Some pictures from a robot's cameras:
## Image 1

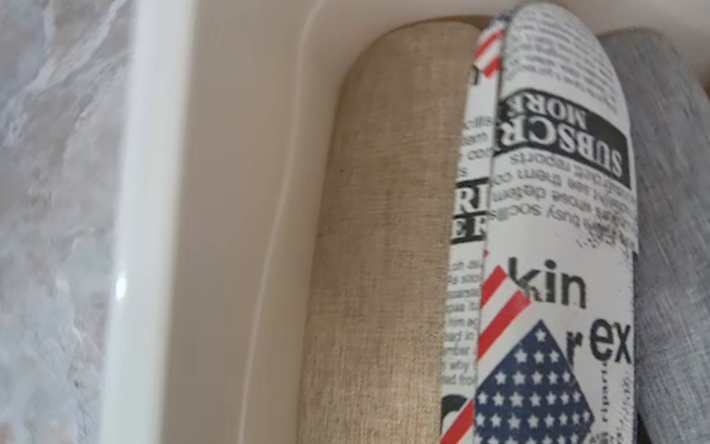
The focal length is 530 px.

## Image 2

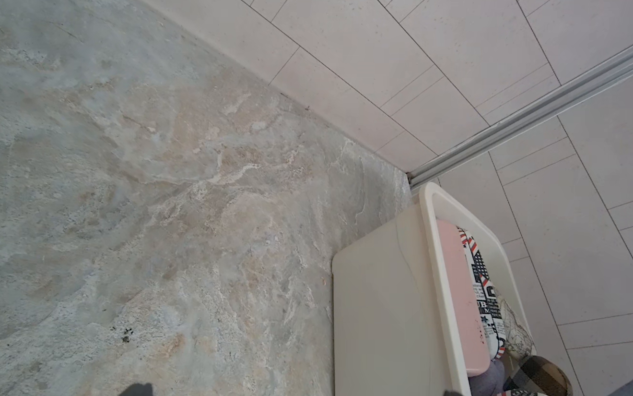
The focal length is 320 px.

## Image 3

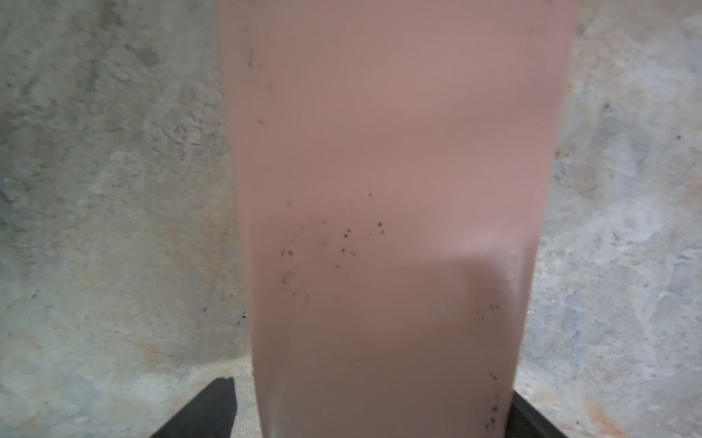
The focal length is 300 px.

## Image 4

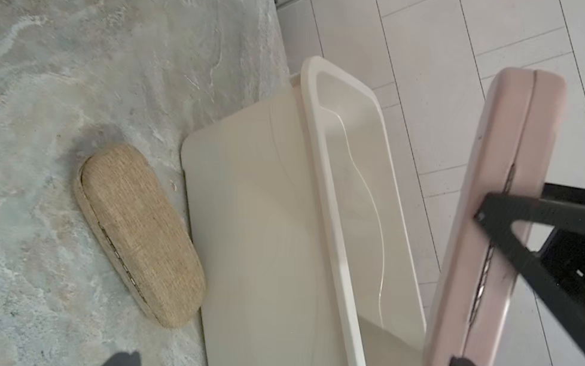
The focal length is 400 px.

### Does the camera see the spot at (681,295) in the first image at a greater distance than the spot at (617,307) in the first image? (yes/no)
yes

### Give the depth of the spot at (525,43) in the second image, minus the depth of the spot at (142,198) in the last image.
229 mm

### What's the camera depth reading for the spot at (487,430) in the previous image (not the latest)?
70 mm

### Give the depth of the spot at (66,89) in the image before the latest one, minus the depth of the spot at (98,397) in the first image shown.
-242 mm

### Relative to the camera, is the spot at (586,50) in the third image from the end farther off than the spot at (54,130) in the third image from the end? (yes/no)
yes

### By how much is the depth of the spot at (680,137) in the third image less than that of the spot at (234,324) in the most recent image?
306 mm

